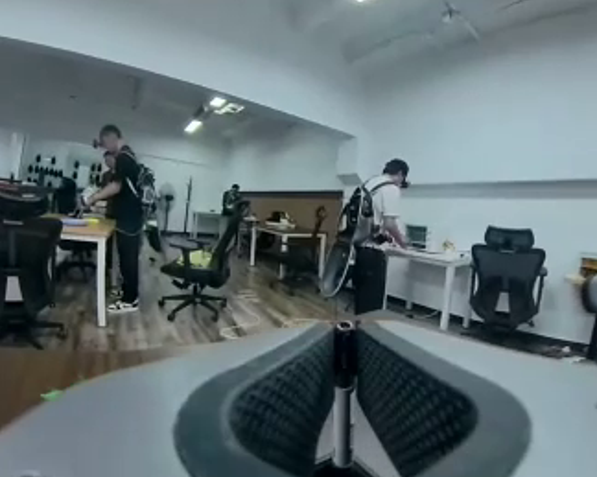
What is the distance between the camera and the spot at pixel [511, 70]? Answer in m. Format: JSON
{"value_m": 1.855}

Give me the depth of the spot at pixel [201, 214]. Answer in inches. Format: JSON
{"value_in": 205.9}

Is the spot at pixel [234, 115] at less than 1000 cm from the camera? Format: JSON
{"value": true}

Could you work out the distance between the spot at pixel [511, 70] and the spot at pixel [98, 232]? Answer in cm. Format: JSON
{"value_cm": 394.5}

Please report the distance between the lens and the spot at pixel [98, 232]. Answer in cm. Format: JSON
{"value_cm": 200.6}

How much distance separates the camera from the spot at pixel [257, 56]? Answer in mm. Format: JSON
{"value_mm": 2562}

